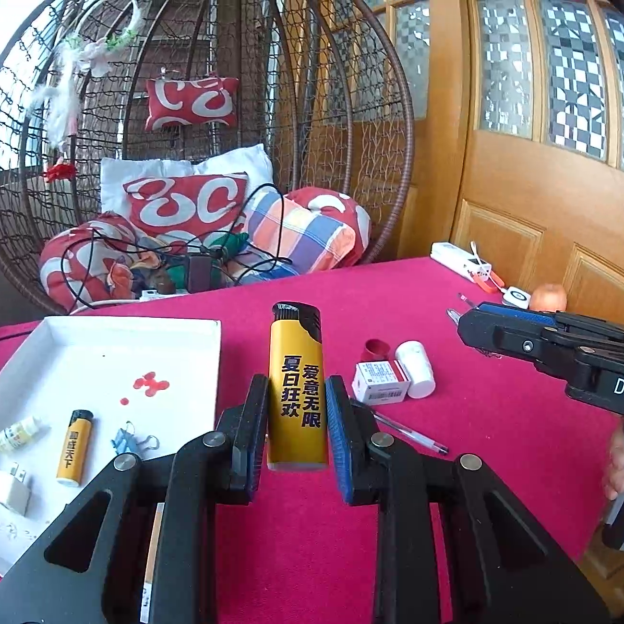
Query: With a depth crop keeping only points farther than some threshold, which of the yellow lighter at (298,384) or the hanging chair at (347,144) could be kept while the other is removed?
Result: The hanging chair
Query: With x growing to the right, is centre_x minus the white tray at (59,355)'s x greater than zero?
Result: Yes
